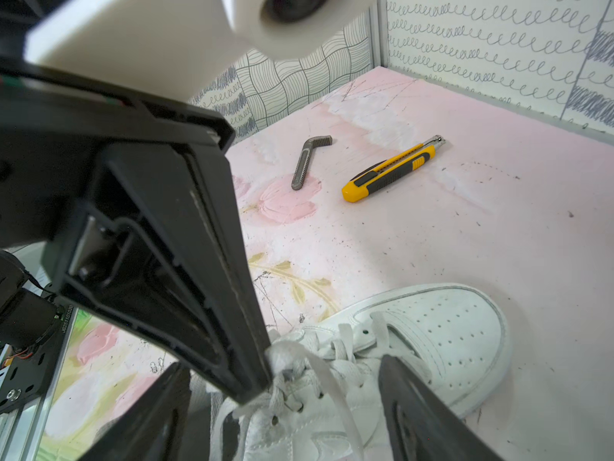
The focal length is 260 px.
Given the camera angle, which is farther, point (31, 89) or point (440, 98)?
point (440, 98)

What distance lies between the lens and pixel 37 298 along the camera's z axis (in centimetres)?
33.1

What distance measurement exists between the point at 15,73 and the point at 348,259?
28.7 cm

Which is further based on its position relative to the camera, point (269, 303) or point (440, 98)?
point (440, 98)

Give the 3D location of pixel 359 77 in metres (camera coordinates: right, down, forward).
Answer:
(0.117, -0.329, 0.601)

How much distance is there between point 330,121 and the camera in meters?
0.513

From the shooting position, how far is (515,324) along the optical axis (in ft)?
0.759

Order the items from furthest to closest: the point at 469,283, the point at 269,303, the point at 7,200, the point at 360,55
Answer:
the point at 360,55
the point at 269,303
the point at 469,283
the point at 7,200

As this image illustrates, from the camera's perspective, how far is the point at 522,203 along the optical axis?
0.299 m

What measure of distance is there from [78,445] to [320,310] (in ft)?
0.931

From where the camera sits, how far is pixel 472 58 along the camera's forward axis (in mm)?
452

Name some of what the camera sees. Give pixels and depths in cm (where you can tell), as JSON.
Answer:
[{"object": "flat grey-white lace", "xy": [283, 355]}, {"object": "bent grey metal key", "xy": [306, 160], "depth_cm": 44.0}, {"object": "yellow utility knife", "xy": [391, 169], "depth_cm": 35.8}]

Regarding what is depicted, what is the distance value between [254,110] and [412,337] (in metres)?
0.567

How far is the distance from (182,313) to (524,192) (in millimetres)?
360

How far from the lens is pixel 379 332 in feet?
0.596

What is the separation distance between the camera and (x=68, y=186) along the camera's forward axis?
63mm

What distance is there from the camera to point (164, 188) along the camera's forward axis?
7.1cm

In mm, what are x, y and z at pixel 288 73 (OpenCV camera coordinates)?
(-46, -335, 582)
